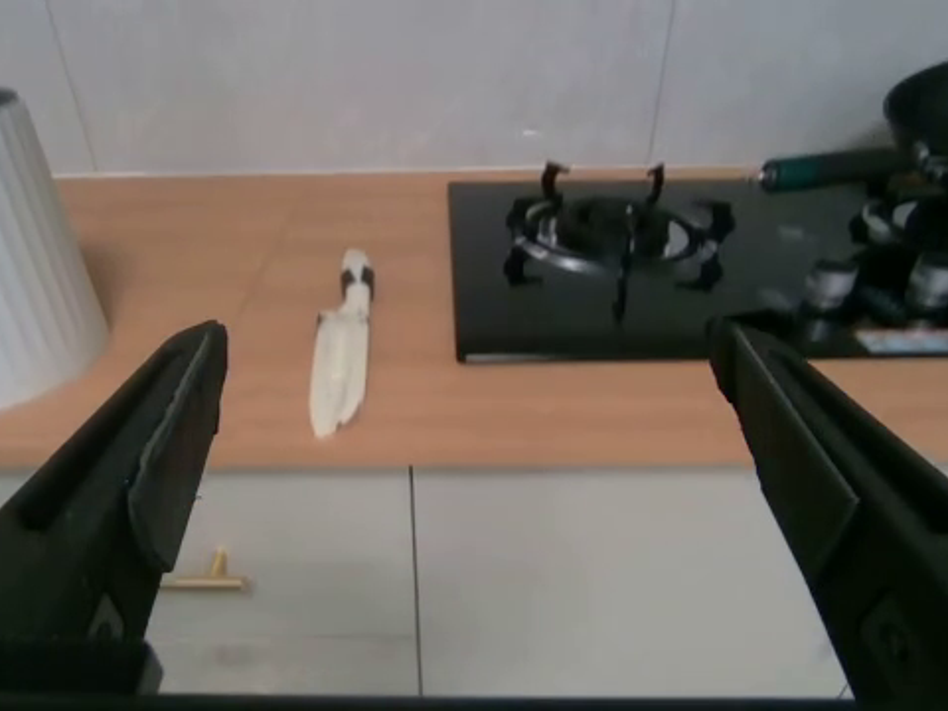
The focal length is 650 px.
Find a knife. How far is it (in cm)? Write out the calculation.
Pixel: (338, 376)
Endpoints: (317, 341), (368, 346)
Size in pixels = √((368 − 317)² + (346 − 341)²) = 51 px
Physical size ≈ 3.9 cm
Distance = focal length × physical size ÷ size in pixels = 650 × 3.9 ÷ 51 = 49.7 cm
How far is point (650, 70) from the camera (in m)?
0.868
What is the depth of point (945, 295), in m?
0.538
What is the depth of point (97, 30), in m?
0.832
